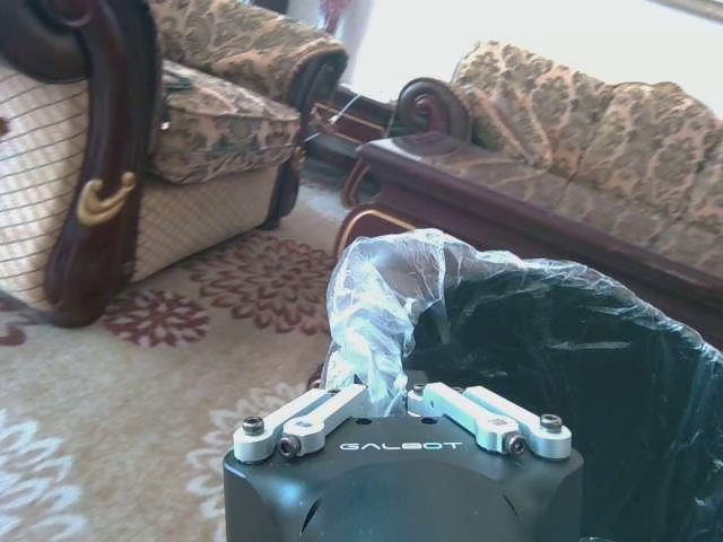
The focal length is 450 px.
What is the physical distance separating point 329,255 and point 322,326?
45.8 centimetres

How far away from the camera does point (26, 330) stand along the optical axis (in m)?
0.796

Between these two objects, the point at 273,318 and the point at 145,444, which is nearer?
the point at 145,444

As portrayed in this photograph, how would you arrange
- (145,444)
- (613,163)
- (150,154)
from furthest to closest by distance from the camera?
(613,163), (150,154), (145,444)

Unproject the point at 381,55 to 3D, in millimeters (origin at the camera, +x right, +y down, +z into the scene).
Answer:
(104, -1283, 2550)

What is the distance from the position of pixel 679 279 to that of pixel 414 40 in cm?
231.1

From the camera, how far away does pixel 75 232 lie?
737 mm

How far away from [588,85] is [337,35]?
1.366 meters

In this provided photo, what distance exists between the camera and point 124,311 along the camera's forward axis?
3.047 feet

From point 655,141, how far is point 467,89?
3.260ft

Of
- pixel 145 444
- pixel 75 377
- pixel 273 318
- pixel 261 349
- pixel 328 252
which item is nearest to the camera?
pixel 145 444

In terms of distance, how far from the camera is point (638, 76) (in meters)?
2.260

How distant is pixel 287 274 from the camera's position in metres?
1.310

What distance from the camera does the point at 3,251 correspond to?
0.726m

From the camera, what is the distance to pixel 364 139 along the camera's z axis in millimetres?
1938

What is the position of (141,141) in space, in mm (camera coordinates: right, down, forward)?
(-392, -242, 782)

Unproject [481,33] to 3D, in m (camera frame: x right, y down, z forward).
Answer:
(0.640, -1.325, 2.384)

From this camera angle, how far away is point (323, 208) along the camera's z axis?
1.973m

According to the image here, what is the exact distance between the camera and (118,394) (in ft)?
2.427

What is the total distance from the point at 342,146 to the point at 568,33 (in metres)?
1.351

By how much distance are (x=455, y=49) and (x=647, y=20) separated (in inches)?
36.73

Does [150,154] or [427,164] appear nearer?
[427,164]

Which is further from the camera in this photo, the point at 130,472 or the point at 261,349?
the point at 261,349
